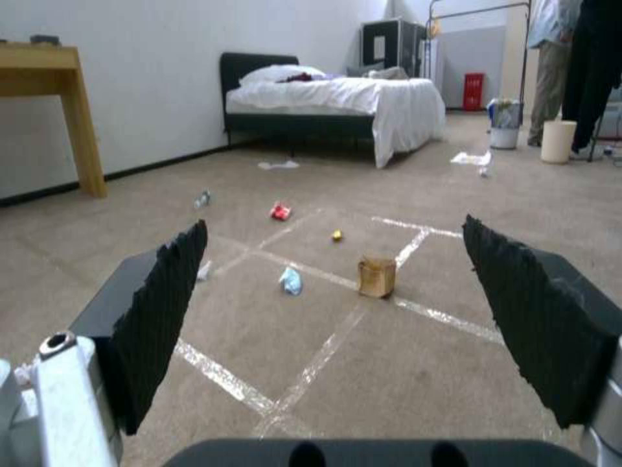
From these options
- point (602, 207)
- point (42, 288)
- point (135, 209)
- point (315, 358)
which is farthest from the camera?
point (135, 209)

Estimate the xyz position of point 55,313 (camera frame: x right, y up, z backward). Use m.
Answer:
(-0.922, -0.220, -1.121)

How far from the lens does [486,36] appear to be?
5871mm

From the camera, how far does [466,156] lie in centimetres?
292.9

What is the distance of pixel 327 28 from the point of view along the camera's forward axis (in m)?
5.18

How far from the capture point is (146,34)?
9.517 ft

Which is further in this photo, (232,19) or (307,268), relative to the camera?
(232,19)

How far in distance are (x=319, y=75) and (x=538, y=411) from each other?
3310 millimetres

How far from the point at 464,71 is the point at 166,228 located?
20.811ft

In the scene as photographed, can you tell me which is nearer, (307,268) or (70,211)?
(307,268)

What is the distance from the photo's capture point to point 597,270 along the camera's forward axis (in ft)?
3.90

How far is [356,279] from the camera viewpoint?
122.1cm

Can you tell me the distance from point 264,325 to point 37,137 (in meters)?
2.46

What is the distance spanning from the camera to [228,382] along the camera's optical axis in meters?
0.82

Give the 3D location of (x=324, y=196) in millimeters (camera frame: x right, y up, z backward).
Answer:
(86, 176, -2095)

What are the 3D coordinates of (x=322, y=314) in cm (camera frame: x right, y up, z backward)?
(3.4, -20.3, -104.4)

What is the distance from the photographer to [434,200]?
6.375 feet

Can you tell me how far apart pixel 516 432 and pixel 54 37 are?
3.03 m

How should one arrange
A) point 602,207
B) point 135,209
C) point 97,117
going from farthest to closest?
point 97,117, point 135,209, point 602,207

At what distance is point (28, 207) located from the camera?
221.3 centimetres

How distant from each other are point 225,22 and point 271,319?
3.35 metres

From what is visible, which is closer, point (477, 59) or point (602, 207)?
point (602, 207)

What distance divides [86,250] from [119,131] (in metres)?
1.54
